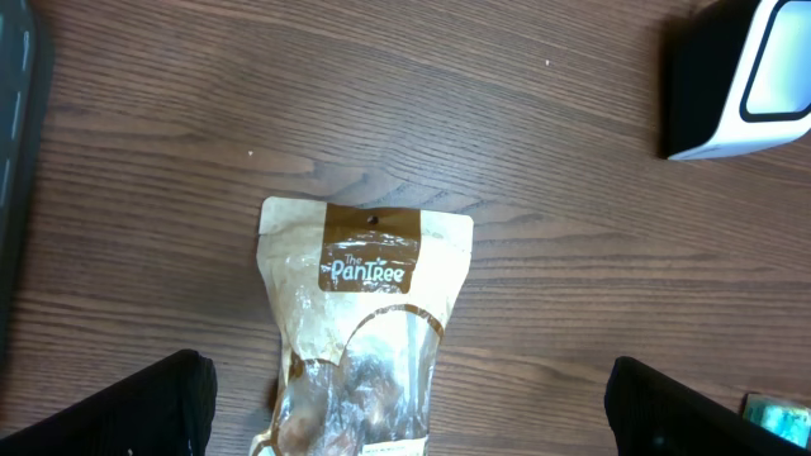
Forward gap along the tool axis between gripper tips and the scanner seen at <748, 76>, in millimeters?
232 millimeters
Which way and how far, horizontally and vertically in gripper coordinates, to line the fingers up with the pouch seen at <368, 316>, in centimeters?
left by 2.7 centimeters and down by 11.1 centimeters
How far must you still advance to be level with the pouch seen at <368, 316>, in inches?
6.4 inches
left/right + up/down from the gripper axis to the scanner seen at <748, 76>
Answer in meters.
right by 0.239 meters and up by 0.042 meters
